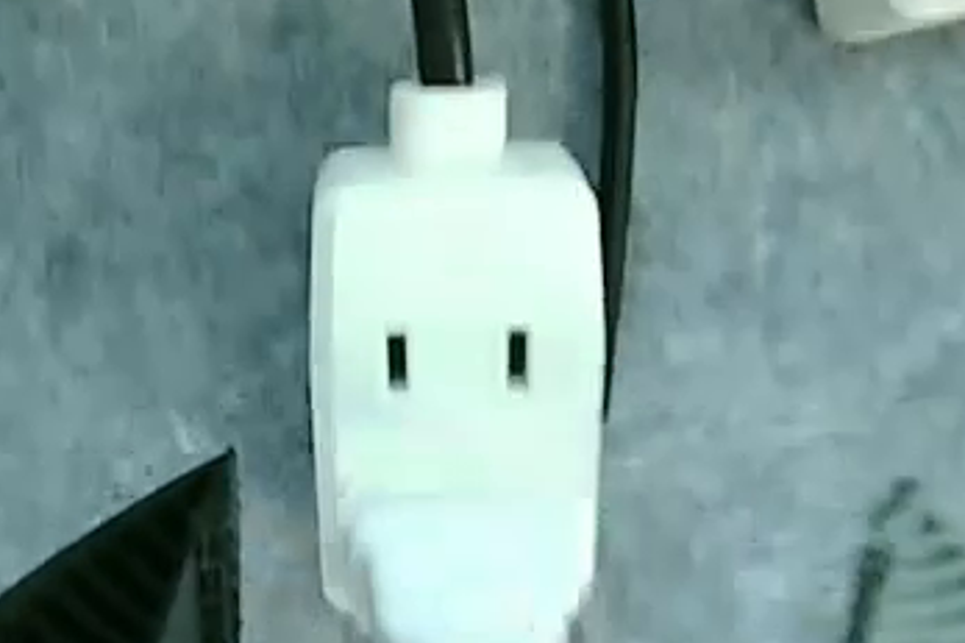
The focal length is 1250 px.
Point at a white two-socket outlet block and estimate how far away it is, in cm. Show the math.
Position in the image: (457, 249)
Endpoints: (313, 357), (605, 345)
Apparent size = sqrt((605 - 313)^2 + (357 - 345)^2) = 292 px
Physical size ≈ 2.8 cm
Depth = focal length * physical size / apparent size = 1250 * 2.8 / 292 = 12.0 cm
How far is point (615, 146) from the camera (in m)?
0.14
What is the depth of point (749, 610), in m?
0.15
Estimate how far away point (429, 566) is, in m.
0.11
